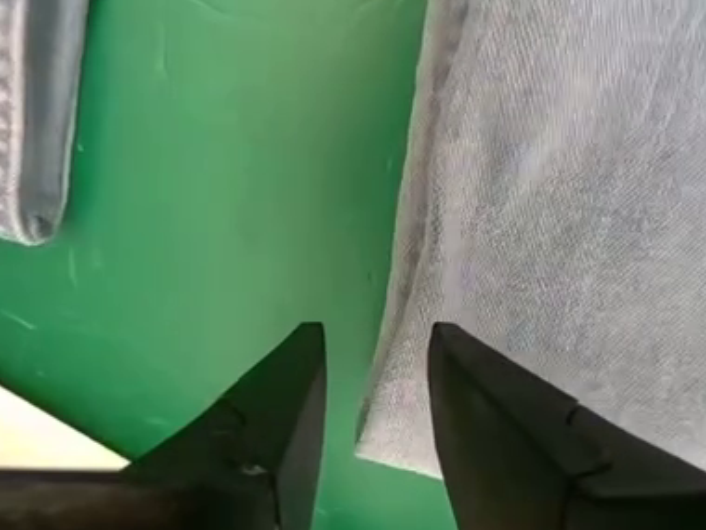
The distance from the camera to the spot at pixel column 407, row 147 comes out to 6.2 inches.
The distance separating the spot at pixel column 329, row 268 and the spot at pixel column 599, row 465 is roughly 4.6 inches.
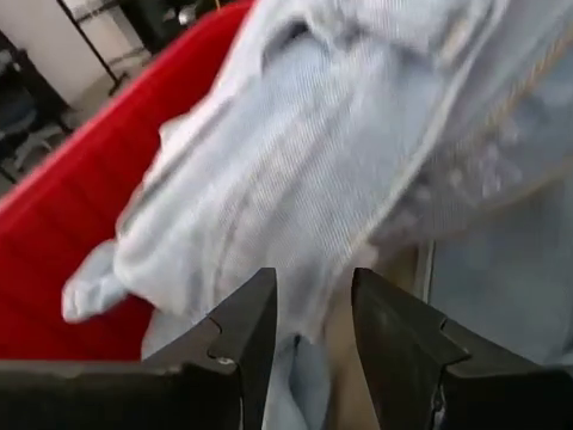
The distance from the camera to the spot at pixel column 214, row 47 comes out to 15.7 inches.
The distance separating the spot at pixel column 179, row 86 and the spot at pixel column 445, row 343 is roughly 14.5 inches.
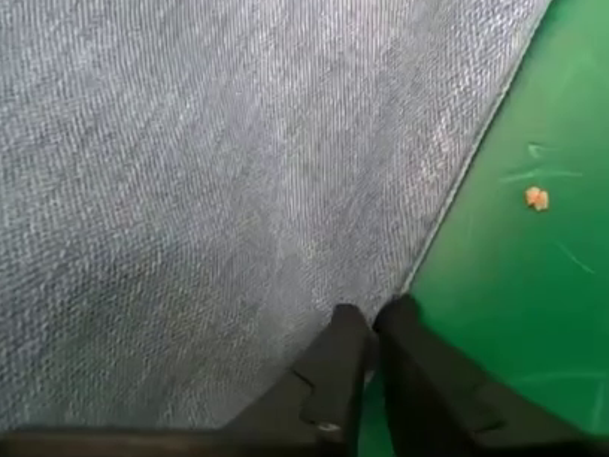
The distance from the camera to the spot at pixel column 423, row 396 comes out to 2.7 inches.
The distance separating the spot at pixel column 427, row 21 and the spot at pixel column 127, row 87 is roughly 2.6 inches.
